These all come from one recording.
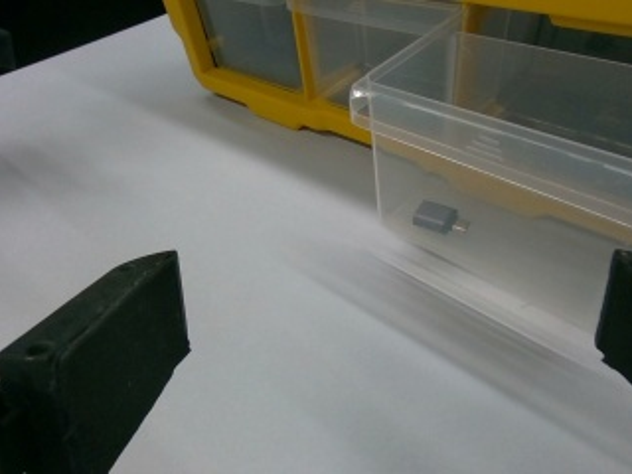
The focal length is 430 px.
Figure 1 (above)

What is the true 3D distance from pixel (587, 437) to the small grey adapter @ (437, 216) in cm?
10.5 centimeters

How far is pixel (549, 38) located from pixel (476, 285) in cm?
12.5 centimeters

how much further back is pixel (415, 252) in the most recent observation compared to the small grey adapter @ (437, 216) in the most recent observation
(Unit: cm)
4.4 centimeters

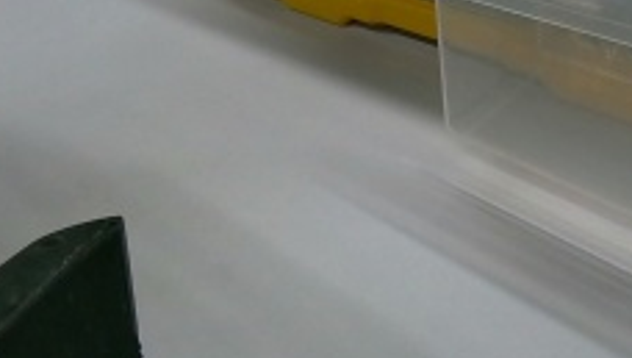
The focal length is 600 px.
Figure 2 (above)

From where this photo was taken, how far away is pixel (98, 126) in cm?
32.6 centimeters

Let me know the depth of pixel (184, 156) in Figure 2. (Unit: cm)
29.1 centimeters

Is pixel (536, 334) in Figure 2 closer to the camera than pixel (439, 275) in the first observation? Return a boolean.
true

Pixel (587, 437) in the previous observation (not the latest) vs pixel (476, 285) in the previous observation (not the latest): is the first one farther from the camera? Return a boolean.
false

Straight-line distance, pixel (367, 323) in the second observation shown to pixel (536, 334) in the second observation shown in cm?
5.5 centimeters

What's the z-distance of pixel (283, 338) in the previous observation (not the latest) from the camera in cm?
20.8 centimeters

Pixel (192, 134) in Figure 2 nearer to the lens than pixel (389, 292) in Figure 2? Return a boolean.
false

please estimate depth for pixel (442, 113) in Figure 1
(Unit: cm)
14.0 centimeters

